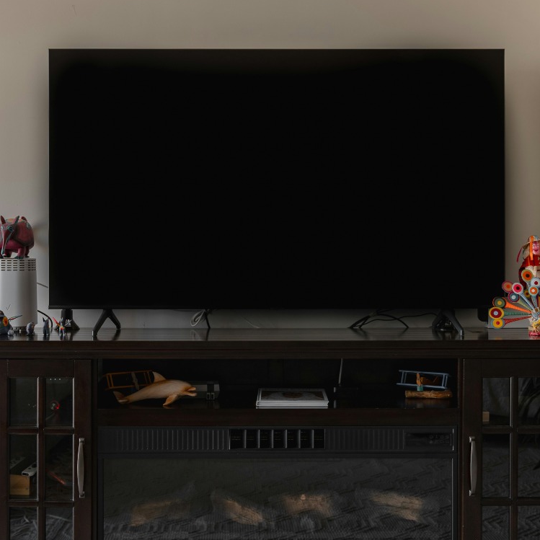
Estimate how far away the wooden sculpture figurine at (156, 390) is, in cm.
220.7
